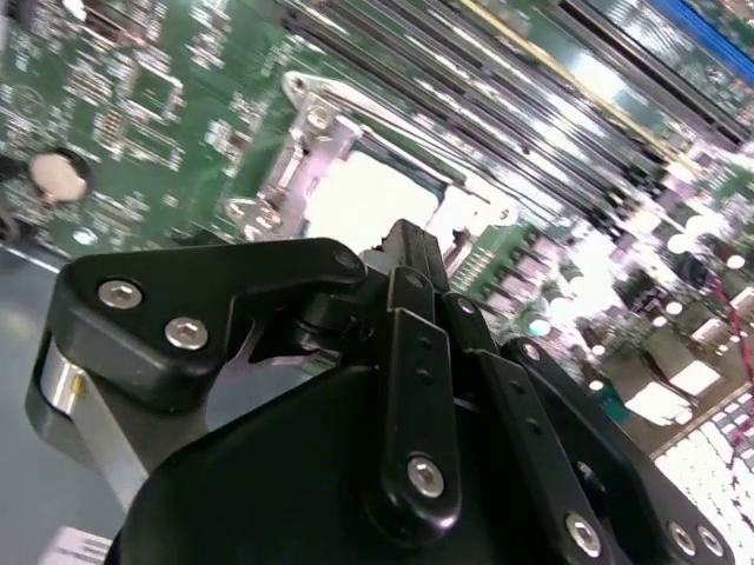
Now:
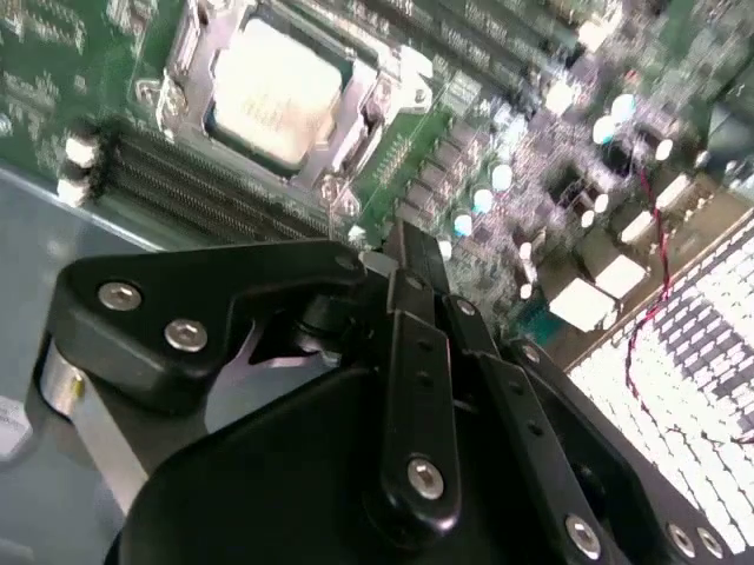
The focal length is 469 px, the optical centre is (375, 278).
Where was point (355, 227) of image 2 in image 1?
hidden
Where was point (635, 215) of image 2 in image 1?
[706, 321]
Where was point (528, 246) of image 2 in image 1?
[599, 346]
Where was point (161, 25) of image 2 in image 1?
[258, 152]
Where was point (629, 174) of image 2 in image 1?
[703, 287]
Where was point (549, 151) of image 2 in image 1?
[623, 262]
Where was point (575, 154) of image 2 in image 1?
[649, 266]
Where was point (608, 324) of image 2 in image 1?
[683, 419]
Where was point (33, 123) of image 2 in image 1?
[118, 236]
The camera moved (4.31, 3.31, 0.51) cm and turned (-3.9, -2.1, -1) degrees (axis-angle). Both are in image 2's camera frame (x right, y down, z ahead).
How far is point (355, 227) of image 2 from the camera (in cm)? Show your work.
Same point in image 1: hidden, so can't triangulate
Estimated depth ≈ 21.7 cm
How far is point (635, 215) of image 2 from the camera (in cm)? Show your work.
Same point in image 1: (706, 321)
Lens distortion: small
Without the rotation = (706, 321) rotated by (3.9, 2.1, 1) degrees = (730, 296)
Disparity in x = 730 - 635 = 95 px
Pixels from centre = 730 - 375 = 355 px
Depth = (focal length * move right - pixels from centre * move ahead) / disparity = (469 * 4.31 - 355 * 0.51) / 95 = (2021.39 - 181.05) / 95 = 1840.34 / 95 = 19.4 cm
